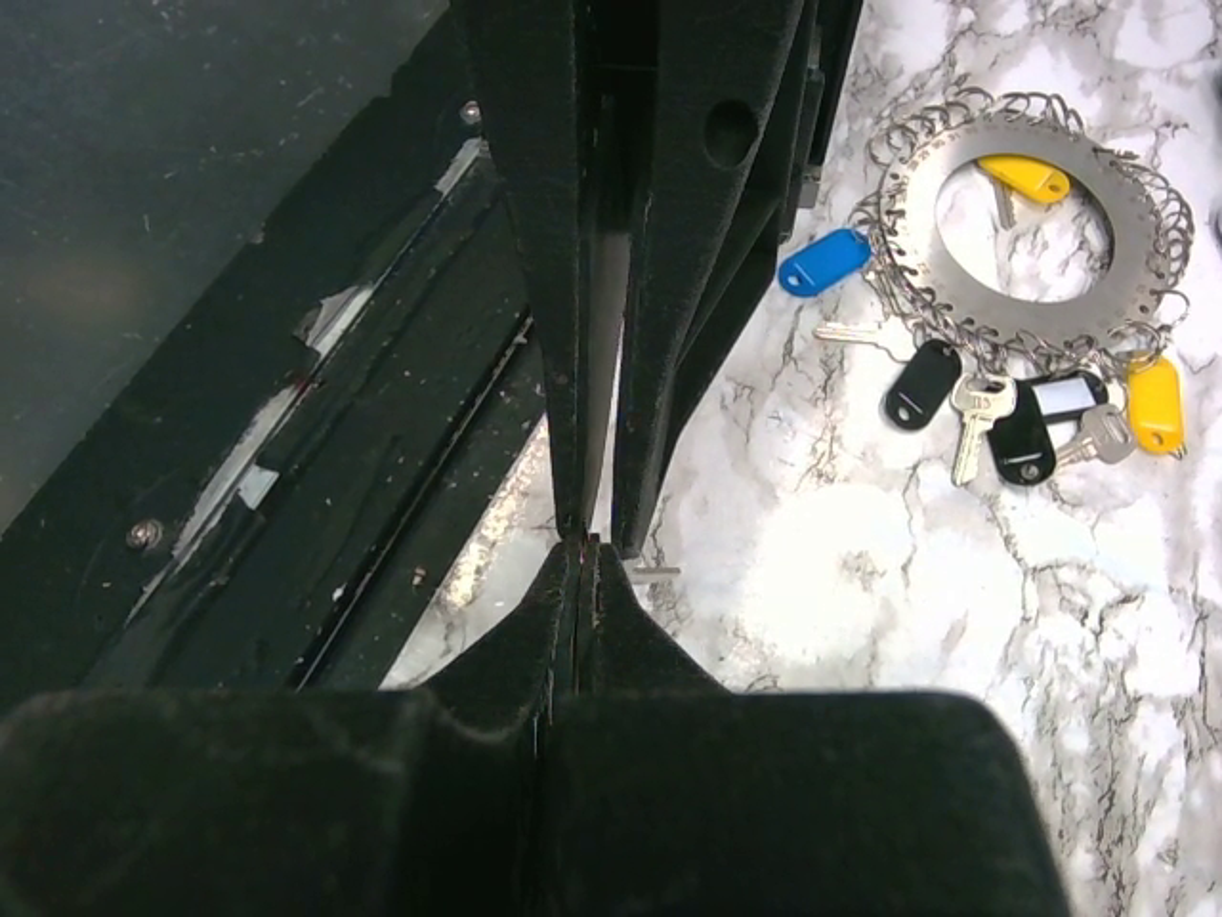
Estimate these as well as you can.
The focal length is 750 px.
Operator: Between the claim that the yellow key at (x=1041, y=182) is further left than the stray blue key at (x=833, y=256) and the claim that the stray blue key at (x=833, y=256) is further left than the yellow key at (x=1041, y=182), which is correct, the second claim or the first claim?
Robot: the second claim
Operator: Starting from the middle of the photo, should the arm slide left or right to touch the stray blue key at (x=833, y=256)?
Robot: right
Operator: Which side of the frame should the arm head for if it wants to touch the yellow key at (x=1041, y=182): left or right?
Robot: right
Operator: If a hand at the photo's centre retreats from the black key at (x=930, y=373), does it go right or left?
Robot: left
